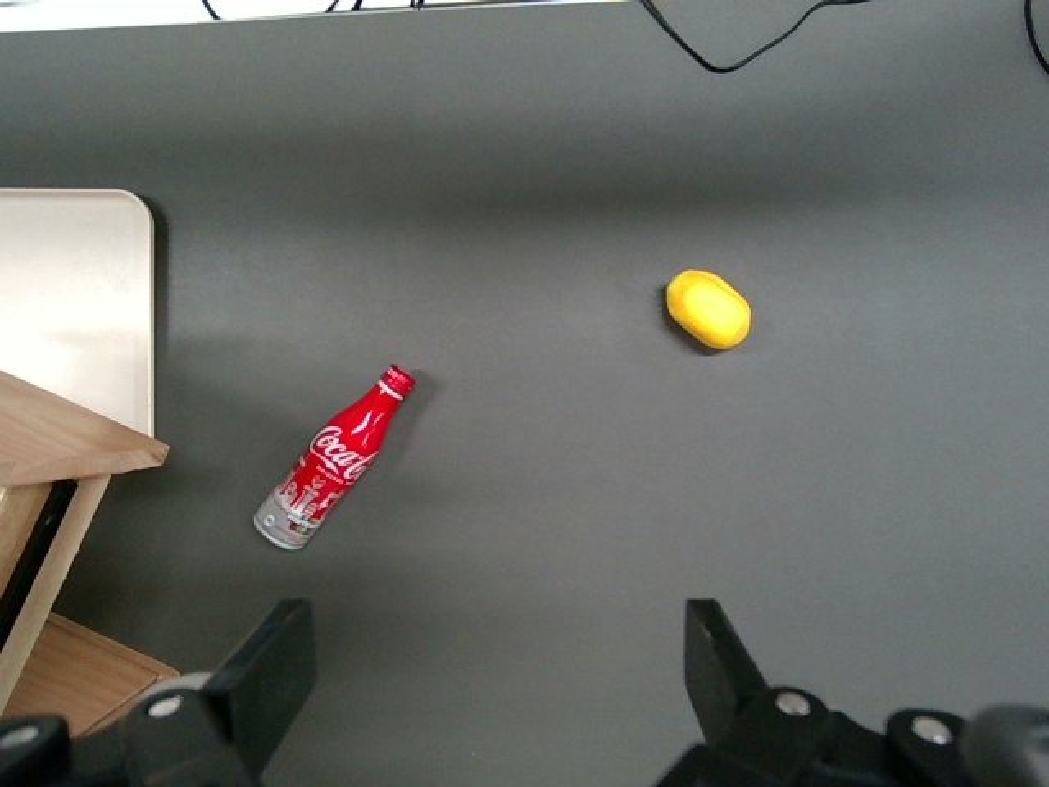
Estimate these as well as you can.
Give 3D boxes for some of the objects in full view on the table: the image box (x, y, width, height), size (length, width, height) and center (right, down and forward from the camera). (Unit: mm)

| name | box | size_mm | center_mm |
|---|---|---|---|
| yellow lemon | [665, 269, 86, 80] | [80, 54, 43] | [165, -76, 573] |

